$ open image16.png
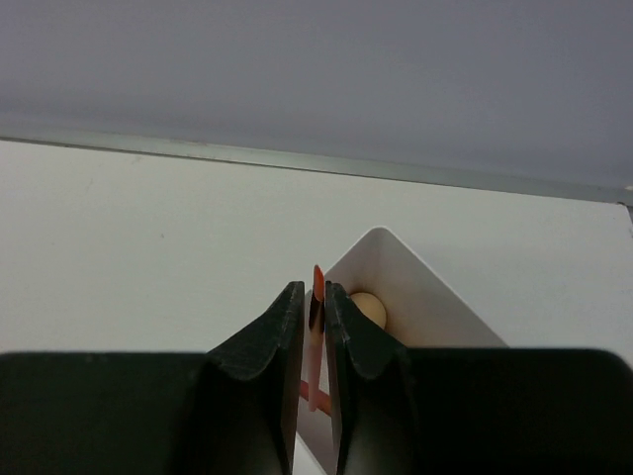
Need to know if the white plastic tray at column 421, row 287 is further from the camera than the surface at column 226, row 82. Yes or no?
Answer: No
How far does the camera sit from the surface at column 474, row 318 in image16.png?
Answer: Roughly 7.3 inches
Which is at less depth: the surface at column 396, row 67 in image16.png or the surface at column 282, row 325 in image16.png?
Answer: The surface at column 282, row 325 in image16.png
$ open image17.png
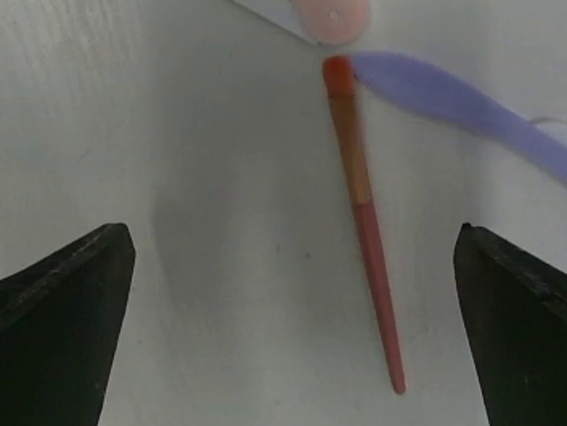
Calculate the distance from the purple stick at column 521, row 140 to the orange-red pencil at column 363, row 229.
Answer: Roughly 1.8 inches
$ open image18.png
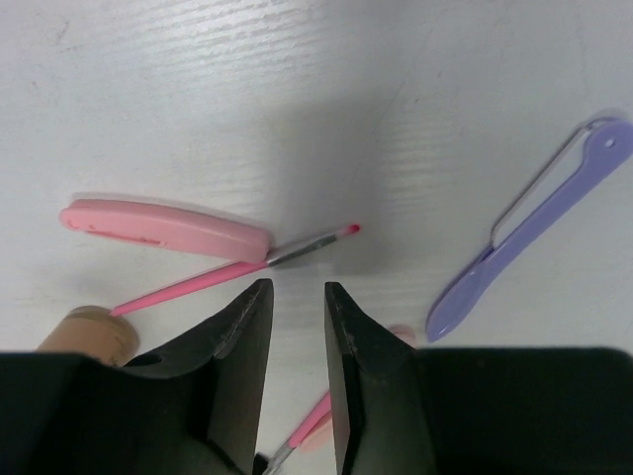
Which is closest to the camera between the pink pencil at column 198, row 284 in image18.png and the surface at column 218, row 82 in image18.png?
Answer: The surface at column 218, row 82 in image18.png
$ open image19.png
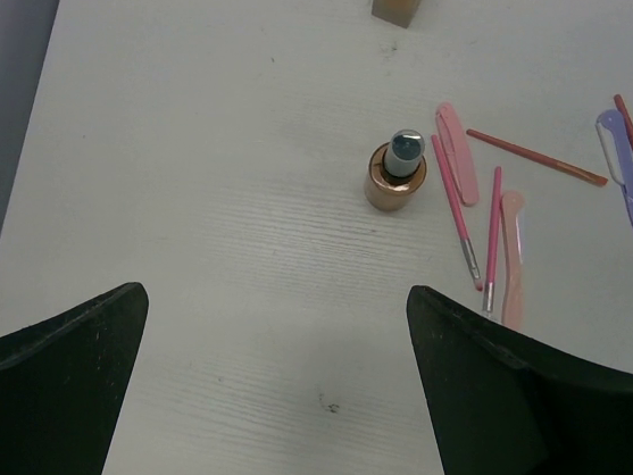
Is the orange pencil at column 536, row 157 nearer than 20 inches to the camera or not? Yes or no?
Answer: Yes
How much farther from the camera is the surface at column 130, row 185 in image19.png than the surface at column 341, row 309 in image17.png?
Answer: 6.2 inches
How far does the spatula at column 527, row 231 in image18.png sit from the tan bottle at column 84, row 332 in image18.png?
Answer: Roughly 7.1 inches
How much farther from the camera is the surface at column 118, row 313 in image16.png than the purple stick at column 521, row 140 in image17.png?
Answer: 6.3 inches
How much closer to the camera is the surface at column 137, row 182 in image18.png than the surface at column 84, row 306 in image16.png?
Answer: 7.1 inches
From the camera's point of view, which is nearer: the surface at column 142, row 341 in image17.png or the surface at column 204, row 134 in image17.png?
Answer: The surface at column 204, row 134 in image17.png
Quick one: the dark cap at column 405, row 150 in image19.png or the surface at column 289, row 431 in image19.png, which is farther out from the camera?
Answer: The surface at column 289, row 431 in image19.png
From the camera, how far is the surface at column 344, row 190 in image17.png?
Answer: Roughly 6.5 inches
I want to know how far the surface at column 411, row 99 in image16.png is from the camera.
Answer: Roughly 13.8 inches
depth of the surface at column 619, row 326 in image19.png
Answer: Roughly 12.2 inches
